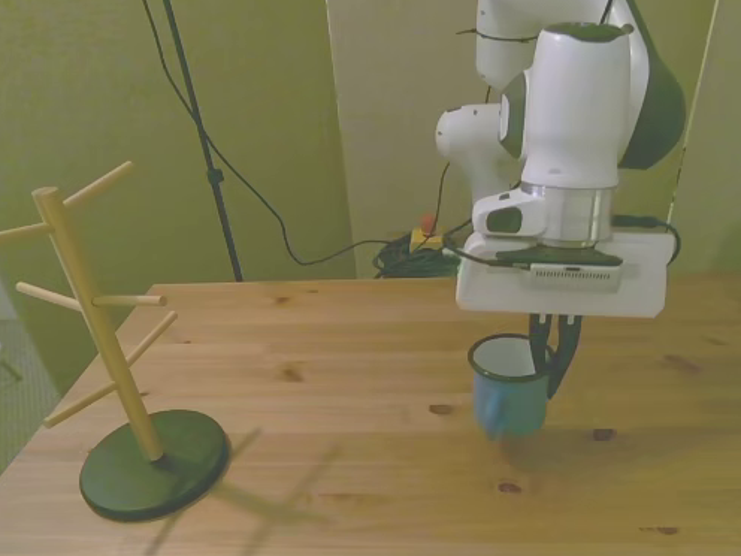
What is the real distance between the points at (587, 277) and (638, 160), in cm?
13.6
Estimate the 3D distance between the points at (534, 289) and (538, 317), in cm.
3.3
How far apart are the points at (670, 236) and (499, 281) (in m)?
0.162
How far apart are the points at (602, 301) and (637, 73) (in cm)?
22.2
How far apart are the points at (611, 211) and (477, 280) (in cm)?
13.5
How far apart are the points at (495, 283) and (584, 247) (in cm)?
8.8
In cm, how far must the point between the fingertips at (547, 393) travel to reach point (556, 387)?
1.9
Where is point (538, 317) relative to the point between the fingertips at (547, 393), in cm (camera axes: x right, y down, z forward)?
-1.9, -8.0, -4.3
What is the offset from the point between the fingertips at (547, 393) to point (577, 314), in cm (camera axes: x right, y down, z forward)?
1.8, -8.3, -4.7
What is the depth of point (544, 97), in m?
0.485
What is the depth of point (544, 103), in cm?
48.6
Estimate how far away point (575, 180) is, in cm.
49.6
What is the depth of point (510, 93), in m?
0.551
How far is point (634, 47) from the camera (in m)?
0.600
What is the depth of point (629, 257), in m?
0.541
